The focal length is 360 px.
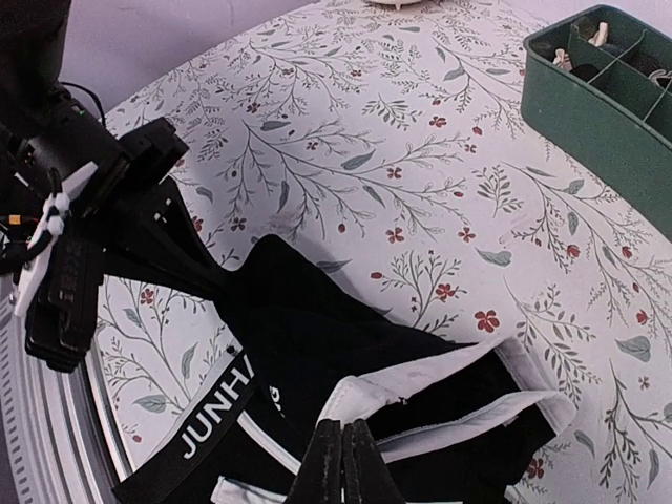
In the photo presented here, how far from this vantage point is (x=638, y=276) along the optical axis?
0.212 metres

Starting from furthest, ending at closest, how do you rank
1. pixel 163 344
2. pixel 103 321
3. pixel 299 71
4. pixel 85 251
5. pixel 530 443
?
pixel 299 71, pixel 103 321, pixel 163 344, pixel 530 443, pixel 85 251

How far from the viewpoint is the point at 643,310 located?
0.652 feet

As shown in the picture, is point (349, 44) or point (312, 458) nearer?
point (312, 458)

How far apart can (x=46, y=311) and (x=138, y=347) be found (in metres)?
0.178

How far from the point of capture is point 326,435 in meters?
0.080

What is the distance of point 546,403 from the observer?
17.8cm

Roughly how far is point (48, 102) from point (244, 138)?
9.03 inches

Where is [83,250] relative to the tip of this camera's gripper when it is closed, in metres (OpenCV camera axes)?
(-0.106, -0.052, 0.028)

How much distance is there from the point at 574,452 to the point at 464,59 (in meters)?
0.412

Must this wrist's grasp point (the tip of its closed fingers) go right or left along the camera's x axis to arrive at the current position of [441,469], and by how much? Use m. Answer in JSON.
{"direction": "right", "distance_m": 0.058}

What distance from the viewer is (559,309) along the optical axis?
216 mm

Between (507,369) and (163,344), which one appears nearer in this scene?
(507,369)

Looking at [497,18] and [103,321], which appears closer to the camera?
[103,321]

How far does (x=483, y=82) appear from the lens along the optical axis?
34.5cm

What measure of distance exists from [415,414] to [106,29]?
65.7cm

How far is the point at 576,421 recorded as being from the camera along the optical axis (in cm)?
17.6

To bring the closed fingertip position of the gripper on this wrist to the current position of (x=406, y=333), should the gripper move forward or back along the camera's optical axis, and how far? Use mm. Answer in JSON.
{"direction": "forward", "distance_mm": 121}

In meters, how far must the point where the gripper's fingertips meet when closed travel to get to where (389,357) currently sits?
0.111

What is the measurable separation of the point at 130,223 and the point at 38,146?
0.071 metres

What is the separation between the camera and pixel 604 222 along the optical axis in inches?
9.45

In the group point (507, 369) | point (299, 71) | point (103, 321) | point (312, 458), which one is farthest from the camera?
point (299, 71)

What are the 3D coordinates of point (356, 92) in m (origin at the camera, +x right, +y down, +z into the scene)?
(0.020, -0.170, 0.364)

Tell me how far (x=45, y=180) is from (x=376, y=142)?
0.877 feet

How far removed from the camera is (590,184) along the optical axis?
0.851 ft

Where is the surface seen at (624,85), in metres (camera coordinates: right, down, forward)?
(0.287, -0.164, 0.252)

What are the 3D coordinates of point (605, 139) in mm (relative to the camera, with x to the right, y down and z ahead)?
(217, -89, 224)
